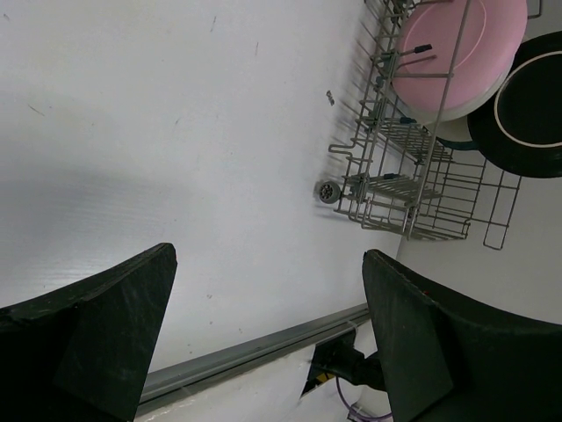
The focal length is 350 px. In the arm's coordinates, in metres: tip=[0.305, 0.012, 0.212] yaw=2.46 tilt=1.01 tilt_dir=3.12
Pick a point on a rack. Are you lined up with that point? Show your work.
Rack: pixel (381, 179)
Going straight down, the gripper lands at: (72, 180)
Offset right in the picture ≈ 0.384 m
Offset up in the picture ≈ -0.057 m
Picture right, in the arm's axes = (cos(yaw), sin(yaw)) = (cos(2.46), sin(2.46)) = (-0.777, 0.630)
Picture up, in the arm's axes = (-sin(yaw), cos(yaw)) = (-0.630, -0.777)
Move = offset right * picture right + offset up * picture up = 0.384 * (-0.777, 0.630) + (-0.057) * (-0.630, -0.777) = (-0.262, 0.286) m
Target = tip + move = (0.305, 0.012) + (-0.262, 0.286) = (0.043, 0.298) m
Distance to move = sqrt((-0.262)^2 + 0.286^2) = 0.388 m
Lined up (within 0.02 m)? 0.388 >= 0.02, so no
